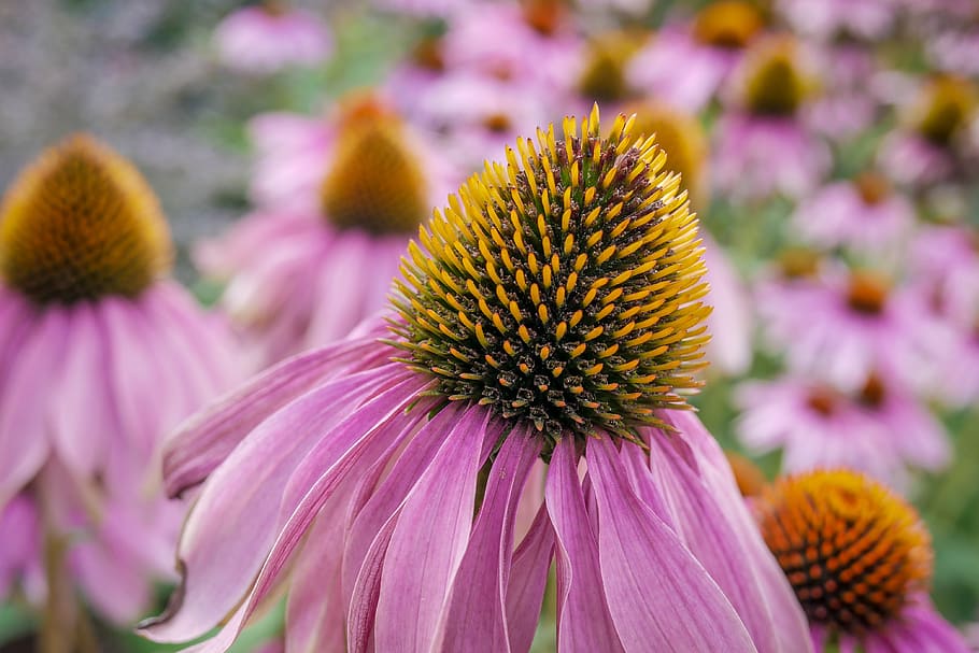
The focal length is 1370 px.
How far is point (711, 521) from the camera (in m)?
0.148
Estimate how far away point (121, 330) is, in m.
0.212
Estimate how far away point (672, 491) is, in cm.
14.9
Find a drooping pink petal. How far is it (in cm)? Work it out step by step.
Location: (258, 499)
Edges: (153, 637), (389, 368)
Span in the image = sqrt((389 - 153)^2 + (637 - 368)^2) = 358 px
Actual span: about 3.8 cm
Distance from the camera = focal length * actual span / span in the image = 1370 * 3.8 / 358 = 14.5 cm
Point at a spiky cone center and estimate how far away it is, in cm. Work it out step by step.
Location: (562, 284)
Edges: (458, 397), (668, 171)
Span in the image = sqrt((668 - 458)^2 + (397 - 171)^2) = 309 px
Actual span: about 3.4 cm
Distance from the camera = focal length * actual span / span in the image = 1370 * 3.4 / 309 = 15.1 cm
